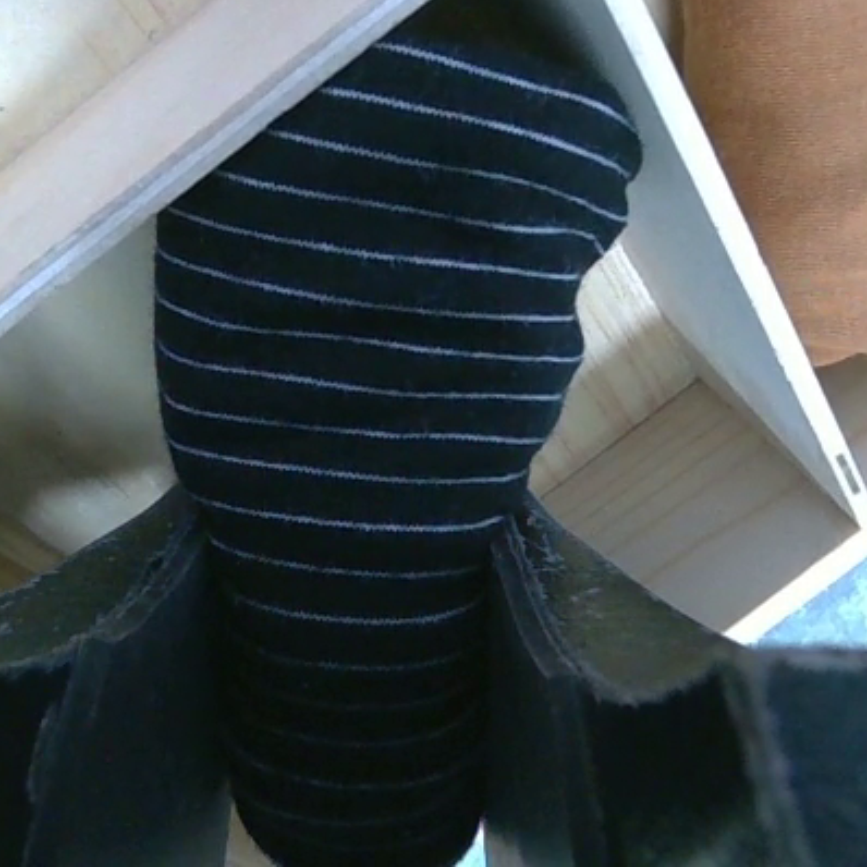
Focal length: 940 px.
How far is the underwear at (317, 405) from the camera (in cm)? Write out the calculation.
Actual span ≈ 4.2 cm
Edges: (157, 367), (532, 458)
Span in pixels = sqrt((532 - 157)^2 + (458 - 367)^2) = 386 px
Distance = focal length * actual span / span in pixels = 940 * 4.2 / 386 = 10.2 cm
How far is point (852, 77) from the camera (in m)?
0.117
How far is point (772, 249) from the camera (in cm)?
13.0
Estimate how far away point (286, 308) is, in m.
0.094
